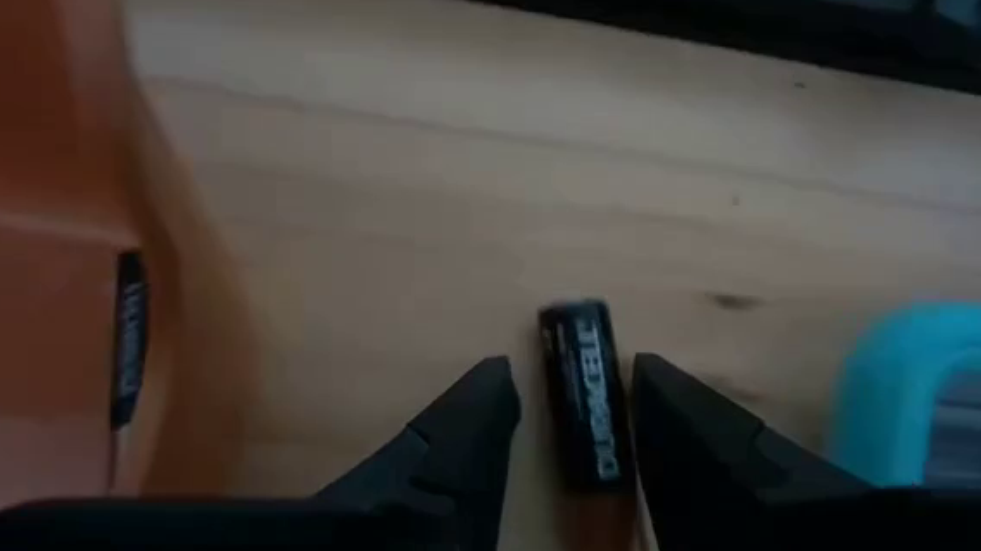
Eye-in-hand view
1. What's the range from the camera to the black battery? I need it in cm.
Roughly 9.7 cm.
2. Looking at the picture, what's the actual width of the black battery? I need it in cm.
Roughly 1.3 cm.
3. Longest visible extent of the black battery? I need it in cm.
Roughly 3.2 cm.
